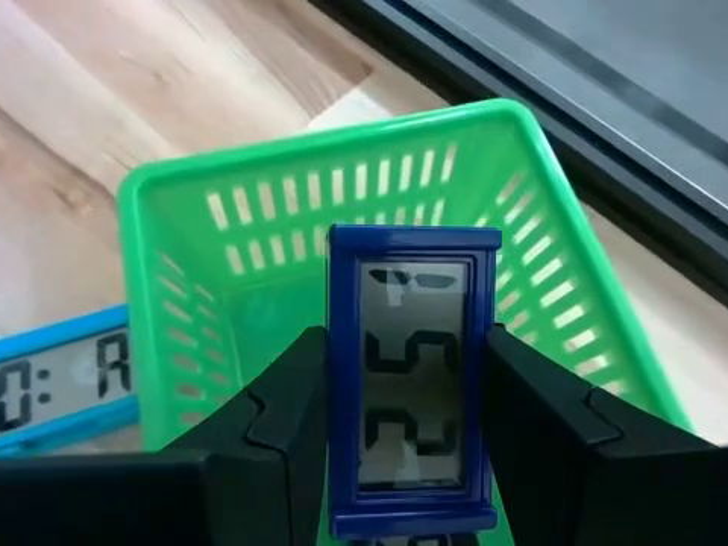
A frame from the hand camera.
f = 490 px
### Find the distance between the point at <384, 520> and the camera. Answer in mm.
95

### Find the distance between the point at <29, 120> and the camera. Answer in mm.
192

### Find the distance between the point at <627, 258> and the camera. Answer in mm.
186

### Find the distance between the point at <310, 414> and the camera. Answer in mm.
73

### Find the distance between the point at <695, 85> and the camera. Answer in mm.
223

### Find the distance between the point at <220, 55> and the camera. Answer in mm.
211

